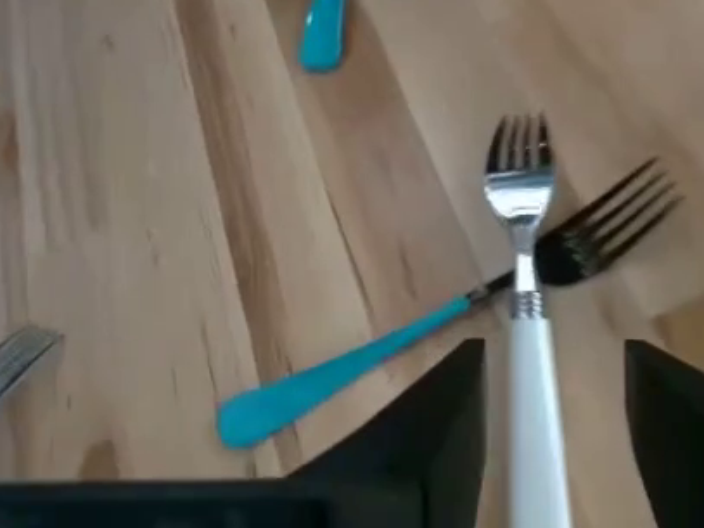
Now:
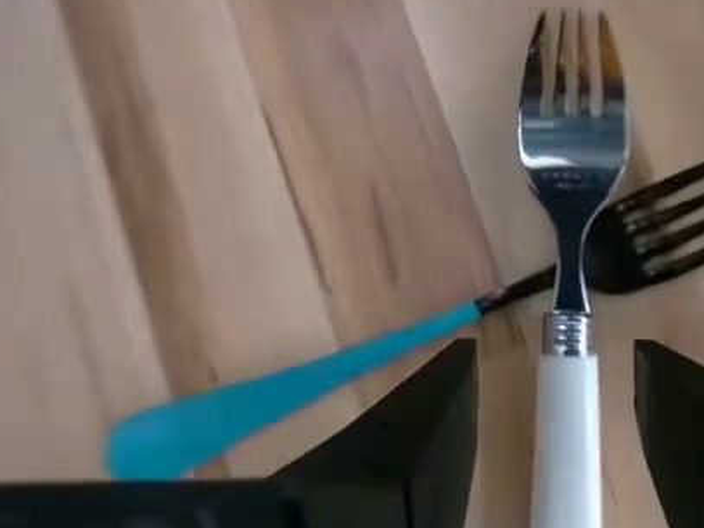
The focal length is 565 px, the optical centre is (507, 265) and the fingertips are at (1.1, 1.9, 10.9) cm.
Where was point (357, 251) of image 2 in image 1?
[387, 277]
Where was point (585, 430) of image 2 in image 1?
[544, 388]
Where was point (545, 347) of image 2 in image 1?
[512, 314]
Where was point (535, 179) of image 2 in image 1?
[498, 211]
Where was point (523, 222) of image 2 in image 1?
[496, 244]
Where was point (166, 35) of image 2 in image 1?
[269, 155]
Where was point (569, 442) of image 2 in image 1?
[533, 405]
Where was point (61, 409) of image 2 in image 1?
[187, 399]
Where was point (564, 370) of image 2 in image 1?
[525, 330]
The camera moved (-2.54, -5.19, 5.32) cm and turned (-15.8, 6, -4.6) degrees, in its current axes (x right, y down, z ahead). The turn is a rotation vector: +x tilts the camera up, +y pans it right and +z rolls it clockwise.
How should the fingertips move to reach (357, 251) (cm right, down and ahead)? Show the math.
In image 1: (387, 277)
Lens distortion: small
Without the rotation = (387, 277) rotated by (15.8, -6, 4.6) degrees = (324, 103)
Disparity in y = 103 - 251 = -148 px
Pixels from centre = 103 - 265 = -162 px
Depth = (focal length · move down - pixels from centre · move ahead) / disparity = (565 · (-5.19) - (-162) · 5.32) / (-148) = (-2932.35 - (-861.84)) / (-148) = -2070.51 / (-148) = 14.0 cm
Right of the camera = (x - centre x) · depth / focal length = (357 - 507) · 14.0 / 565 = -3.7 cm
Down from the camera = (y - centre y) · depth / focal length = (251 - 265) · 14.0 / 565 = -0.3 cm
From the fingertips = (right, down, depth) - fingertips = (-3.7, -0.3, 14.0) - (1.1, 1.9, 10.9) = (-4.8, -2.2, 3.1) cm
Between the fingers? no
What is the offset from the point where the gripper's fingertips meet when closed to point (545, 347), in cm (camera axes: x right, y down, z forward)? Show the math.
In image 1: (512, 314)
Lens distortion: small
Without the rotation = (512, 314) rotated by (15.8, -6, 4.6) degrees = (454, 154)
Disparity in y = 154 - 347 = -193 px
Pixels from centre = 154 - 265 = -111 px
Depth = (focal length · move down - pixels from centre · move ahead) / disparity = (565 · (-5.19) - (-111) · 5.32) / (-193) = (-2932.35 - (-590.52)) / (-193) = -2341.83 / (-193) = 12.1 cm
Right of the camera = (x - centre x) · depth / focal length = (545 - 507) · 12.1 / 565 = 0.8 cm
Down from the camera = (y - centre y) · depth / focal length = (347 - 265) · 12.1 / 565 = 1.8 cm
From the fingertips = (right, down, depth) - fingertips = (0.8, 1.8, 12.1) - (1.1, 1.9, 10.9) = (-0.3, -0.1, 1.2) cm
Between the fingers? maybe
